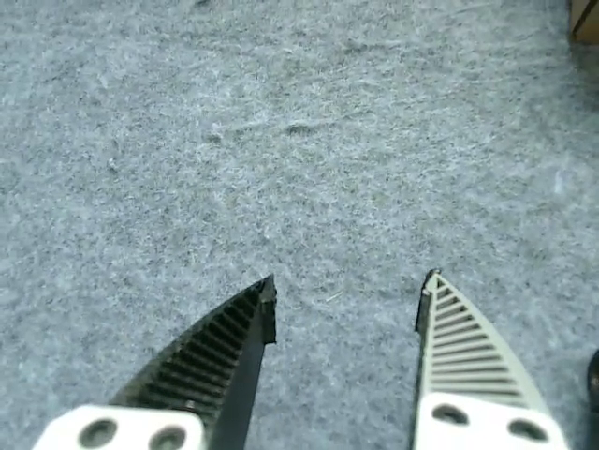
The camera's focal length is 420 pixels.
What distance separates the box at pixel 586,19 from the camera? -> 14.5 centimetres
What distance separates the point at 211,161 from the camera? -> 17.2 centimetres
What distance separates the point at 117,257 from the camera? -> 16.9 centimetres
What distance separates the point at 170,134 from the camera? -> 17.9 centimetres
